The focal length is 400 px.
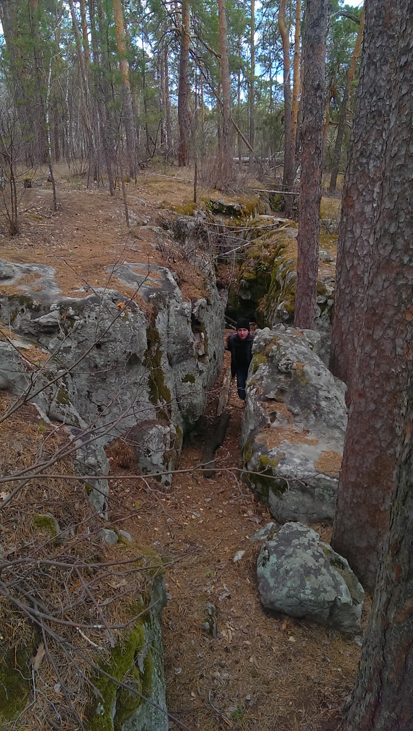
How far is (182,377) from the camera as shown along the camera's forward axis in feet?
19.0

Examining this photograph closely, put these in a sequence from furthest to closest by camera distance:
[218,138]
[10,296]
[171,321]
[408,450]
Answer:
1. [218,138]
2. [171,321]
3. [10,296]
4. [408,450]

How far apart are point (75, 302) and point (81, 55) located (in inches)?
404

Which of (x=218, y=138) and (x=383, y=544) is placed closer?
(x=383, y=544)

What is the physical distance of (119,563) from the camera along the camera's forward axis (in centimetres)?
172

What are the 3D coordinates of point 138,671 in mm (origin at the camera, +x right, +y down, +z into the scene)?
(-363, 1629, 2139)

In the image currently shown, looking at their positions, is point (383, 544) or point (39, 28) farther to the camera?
point (39, 28)

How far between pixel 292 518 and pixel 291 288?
4.44 m

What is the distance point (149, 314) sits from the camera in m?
5.12

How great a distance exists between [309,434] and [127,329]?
2366 mm

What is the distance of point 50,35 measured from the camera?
1059cm

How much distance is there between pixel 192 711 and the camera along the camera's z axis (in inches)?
98.8

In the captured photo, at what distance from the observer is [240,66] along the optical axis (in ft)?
61.7

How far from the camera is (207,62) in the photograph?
16047mm

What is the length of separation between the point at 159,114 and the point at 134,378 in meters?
11.9

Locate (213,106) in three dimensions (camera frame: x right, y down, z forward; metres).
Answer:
(0.37, -14.30, 22.25)

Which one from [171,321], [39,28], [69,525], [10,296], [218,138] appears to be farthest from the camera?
[218,138]

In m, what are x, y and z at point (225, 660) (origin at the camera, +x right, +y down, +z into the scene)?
(0.13, 2.08, 2.83)

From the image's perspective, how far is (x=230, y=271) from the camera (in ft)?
33.3

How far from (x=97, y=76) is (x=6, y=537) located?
12.1 metres

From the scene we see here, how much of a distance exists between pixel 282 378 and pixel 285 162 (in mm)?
11260

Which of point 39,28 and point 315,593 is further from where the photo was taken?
point 39,28

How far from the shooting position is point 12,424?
296cm
